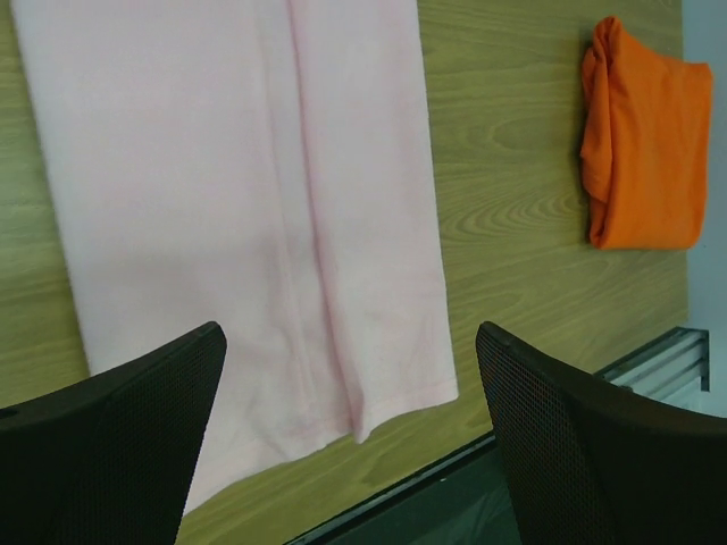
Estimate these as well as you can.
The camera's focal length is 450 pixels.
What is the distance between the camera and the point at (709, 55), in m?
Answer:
Roughly 0.547 m
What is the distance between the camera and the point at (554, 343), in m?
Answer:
Roughly 0.444 m
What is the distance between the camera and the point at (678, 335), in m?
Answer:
Roughly 0.602 m
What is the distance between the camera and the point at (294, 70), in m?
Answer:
Roughly 0.275 m
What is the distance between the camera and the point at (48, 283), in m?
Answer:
Roughly 0.213 m
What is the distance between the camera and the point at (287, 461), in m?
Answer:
Roughly 0.283 m
